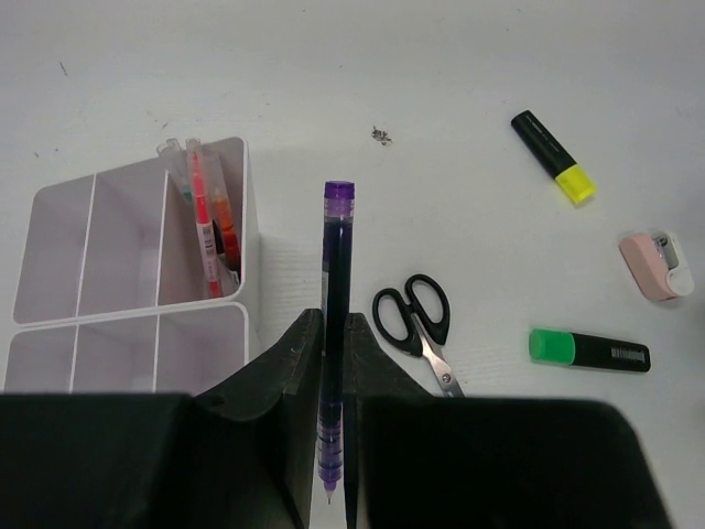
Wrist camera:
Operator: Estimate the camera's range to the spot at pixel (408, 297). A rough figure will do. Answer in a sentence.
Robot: The spot at pixel (408, 297) appears at a camera distance of 14 in.
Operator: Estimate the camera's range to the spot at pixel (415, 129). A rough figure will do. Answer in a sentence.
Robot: The spot at pixel (415, 129) appears at a camera distance of 16 in.
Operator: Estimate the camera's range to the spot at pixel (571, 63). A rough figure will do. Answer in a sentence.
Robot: The spot at pixel (571, 63) appears at a camera distance of 18 in.
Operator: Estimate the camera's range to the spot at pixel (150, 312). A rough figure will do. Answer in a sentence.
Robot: The spot at pixel (150, 312) appears at a camera distance of 9 in.
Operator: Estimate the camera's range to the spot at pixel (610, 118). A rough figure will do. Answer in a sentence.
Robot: The spot at pixel (610, 118) appears at a camera distance of 18 in.
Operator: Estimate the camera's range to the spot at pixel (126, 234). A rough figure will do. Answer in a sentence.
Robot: The spot at pixel (126, 234) appears at a camera distance of 12 in.
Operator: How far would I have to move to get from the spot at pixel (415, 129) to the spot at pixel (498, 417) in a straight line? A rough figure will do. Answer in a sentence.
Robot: From the spot at pixel (415, 129) to the spot at pixel (498, 417) it is 16 in.
